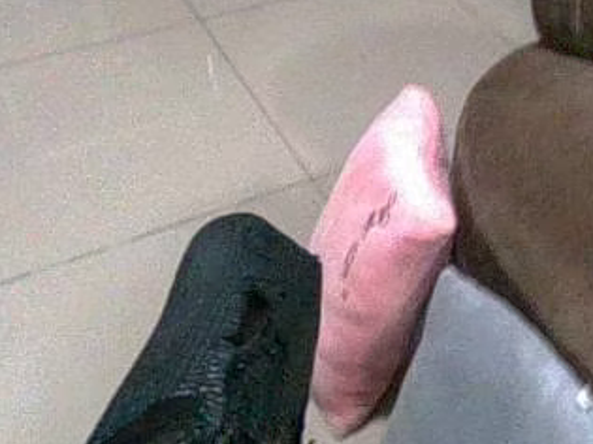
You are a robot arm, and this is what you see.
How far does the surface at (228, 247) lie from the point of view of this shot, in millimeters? 89 mm
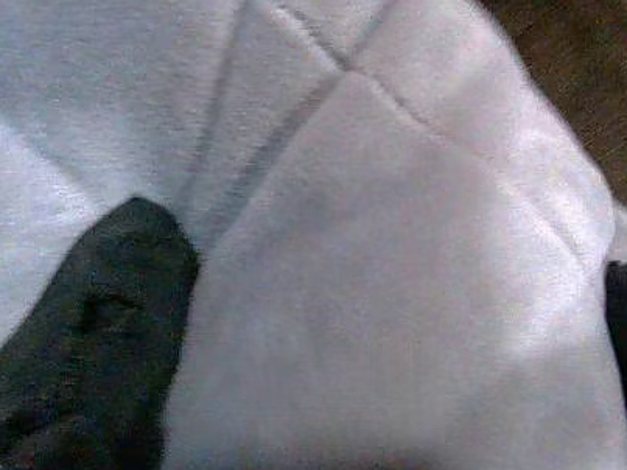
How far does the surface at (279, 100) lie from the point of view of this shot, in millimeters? 85 mm
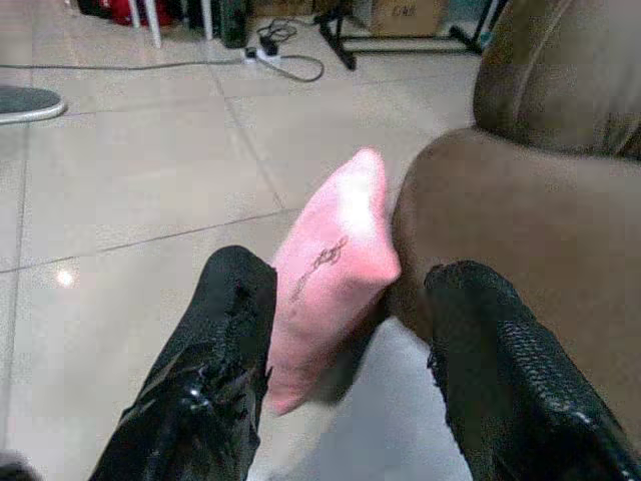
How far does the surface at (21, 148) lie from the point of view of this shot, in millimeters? 1056 mm
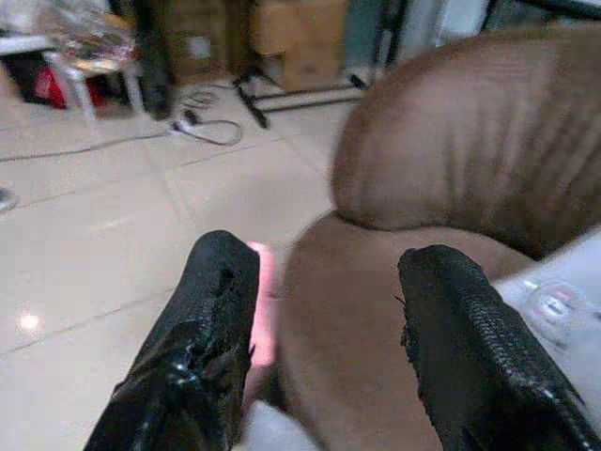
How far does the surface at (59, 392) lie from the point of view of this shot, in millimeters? 854 mm
